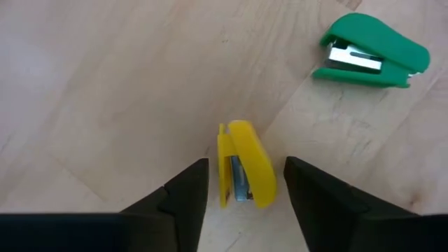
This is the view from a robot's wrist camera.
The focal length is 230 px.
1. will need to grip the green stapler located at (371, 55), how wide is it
25 mm or so.
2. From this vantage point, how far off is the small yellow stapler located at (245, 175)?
It's about 99 mm away.
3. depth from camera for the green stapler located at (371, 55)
About 91 mm from the camera.
